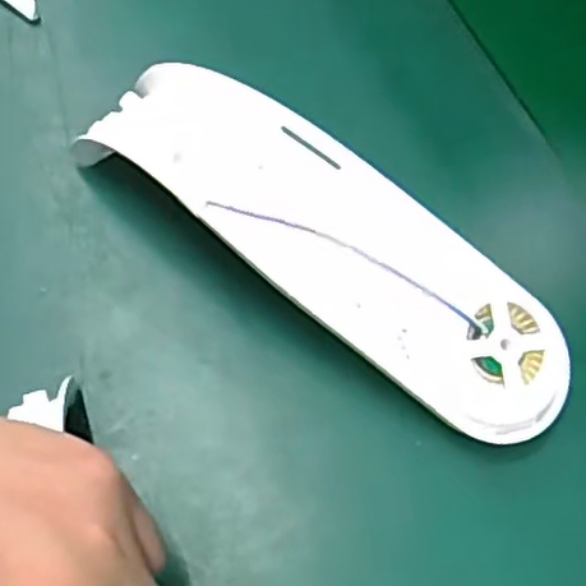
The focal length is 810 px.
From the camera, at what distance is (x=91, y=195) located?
32.1cm

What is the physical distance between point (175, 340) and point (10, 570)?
0.124 m

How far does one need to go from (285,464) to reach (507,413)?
7.3cm

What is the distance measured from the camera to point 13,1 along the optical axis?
360 mm

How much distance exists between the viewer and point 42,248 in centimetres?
30.9

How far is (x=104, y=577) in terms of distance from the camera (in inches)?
7.42

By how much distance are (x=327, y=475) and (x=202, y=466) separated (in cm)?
4.1

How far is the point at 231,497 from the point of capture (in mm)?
268

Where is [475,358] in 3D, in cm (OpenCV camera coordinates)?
(5.8, 2.0, 25.5)

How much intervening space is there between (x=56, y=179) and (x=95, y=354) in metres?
0.077

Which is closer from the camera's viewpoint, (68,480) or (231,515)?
(68,480)

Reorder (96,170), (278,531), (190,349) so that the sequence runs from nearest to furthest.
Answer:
(278,531), (190,349), (96,170)

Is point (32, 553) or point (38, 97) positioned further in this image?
point (38, 97)

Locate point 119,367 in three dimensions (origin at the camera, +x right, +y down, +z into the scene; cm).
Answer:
(-6.1, 2.6, 28.9)

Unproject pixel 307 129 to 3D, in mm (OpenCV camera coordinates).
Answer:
(5, -56, 276)

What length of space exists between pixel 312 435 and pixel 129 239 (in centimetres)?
10.4

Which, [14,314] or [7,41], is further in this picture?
[7,41]

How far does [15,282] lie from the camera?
0.305 meters

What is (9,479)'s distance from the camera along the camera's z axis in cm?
19.2

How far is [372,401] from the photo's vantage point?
10.58 inches

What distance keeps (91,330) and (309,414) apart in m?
0.086

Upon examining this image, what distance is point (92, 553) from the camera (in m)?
0.189

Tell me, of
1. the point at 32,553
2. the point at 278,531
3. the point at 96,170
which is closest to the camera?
the point at 32,553
